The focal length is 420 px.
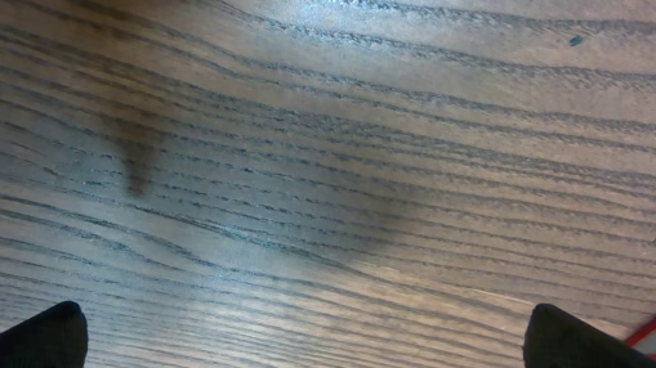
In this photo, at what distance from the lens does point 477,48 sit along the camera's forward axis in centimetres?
11.2

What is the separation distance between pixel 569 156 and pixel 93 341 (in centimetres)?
14.3

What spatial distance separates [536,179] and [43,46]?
143 mm

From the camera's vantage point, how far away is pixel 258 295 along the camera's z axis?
0.14m

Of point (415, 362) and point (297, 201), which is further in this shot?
point (415, 362)

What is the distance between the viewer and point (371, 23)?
103 millimetres

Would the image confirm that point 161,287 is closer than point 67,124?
No

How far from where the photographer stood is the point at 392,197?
0.13m

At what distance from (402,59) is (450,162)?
36mm

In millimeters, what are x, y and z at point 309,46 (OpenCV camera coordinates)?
(-5, -34, 102)

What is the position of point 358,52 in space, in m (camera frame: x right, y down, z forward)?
(0.008, -0.033, 0.105)

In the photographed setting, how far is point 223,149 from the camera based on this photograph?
0.364 feet

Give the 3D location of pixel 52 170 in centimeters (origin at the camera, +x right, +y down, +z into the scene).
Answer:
(-7.2, -0.3, 10.4)

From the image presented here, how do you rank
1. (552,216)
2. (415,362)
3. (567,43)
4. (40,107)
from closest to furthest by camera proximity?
1. (40,107)
2. (567,43)
3. (552,216)
4. (415,362)

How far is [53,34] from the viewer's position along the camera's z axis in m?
0.09

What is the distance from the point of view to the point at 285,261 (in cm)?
13.4

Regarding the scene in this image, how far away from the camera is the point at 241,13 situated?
0.10 meters

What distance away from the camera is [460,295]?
0.522ft

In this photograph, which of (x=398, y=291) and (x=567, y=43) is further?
(x=398, y=291)

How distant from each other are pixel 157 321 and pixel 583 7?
0.16 metres

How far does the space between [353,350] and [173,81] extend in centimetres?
12.0

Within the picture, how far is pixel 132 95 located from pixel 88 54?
0.043 feet

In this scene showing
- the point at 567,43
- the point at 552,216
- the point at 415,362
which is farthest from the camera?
the point at 415,362
